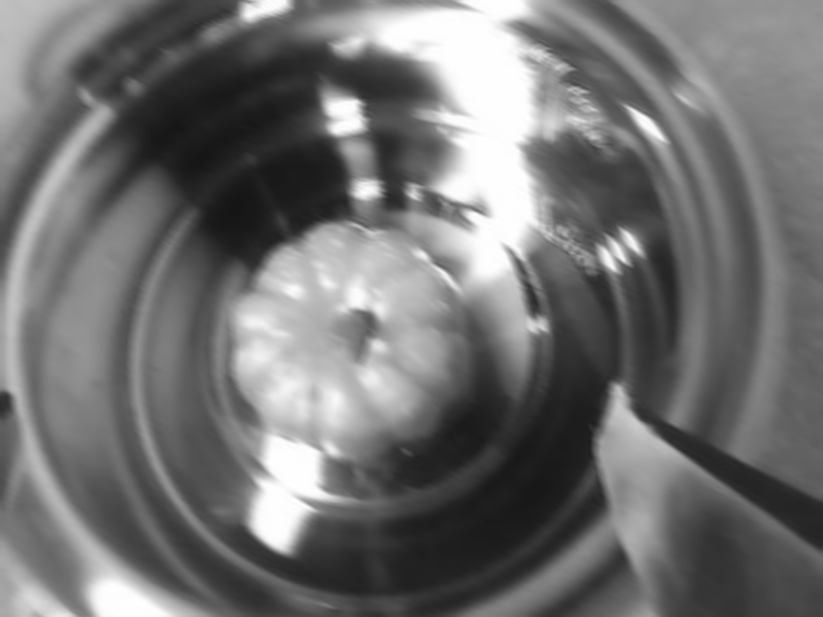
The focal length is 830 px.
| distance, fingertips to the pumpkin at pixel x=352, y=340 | 12 cm |
